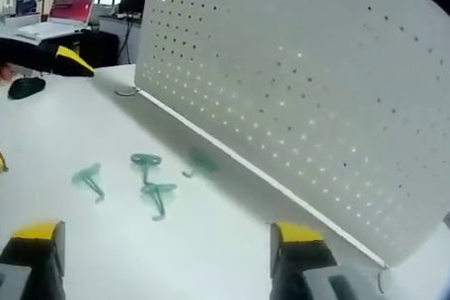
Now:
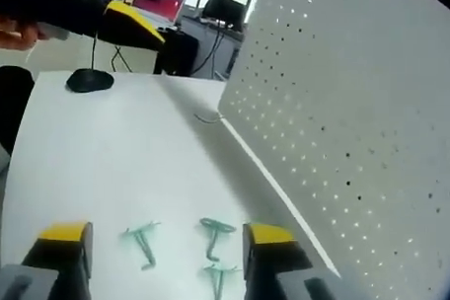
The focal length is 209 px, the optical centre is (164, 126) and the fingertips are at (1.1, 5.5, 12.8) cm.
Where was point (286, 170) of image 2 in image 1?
[206, 117]
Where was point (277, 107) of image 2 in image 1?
[189, 71]
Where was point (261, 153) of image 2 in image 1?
[180, 109]
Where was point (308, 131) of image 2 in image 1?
[222, 85]
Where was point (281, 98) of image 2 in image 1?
[191, 64]
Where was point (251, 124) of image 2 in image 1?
[169, 91]
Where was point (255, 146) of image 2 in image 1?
[174, 105]
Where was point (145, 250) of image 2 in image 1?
[95, 189]
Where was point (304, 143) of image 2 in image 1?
[219, 94]
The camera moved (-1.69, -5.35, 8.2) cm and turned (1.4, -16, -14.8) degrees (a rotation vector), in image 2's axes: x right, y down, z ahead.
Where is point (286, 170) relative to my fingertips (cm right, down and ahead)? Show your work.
Same point in image 1: (206, 117)
Lens distortion: too large to triangulate
Estimated depth: about 27.6 cm
Right of the camera: about 18.6 cm
Down from the camera: about 6.7 cm
From the fingertips = (right, down, depth) - fingertips = (18.6, 6.7, 27.6) - (1.1, 5.5, 12.8) = (17.5, 1.2, 14.8) cm
Between the fingers? no
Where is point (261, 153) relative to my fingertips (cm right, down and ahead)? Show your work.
Same point in image 1: (180, 109)
Lens distortion: too large to triangulate
Estimated depth: about 32.7 cm
Right of the camera: about 16.3 cm
Down from the camera: about 4.6 cm
From the fingertips = (right, down, depth) - fingertips = (16.3, 4.6, 32.7) - (1.1, 5.5, 12.8) = (15.2, -0.9, 19.9) cm
Between the fingers? no
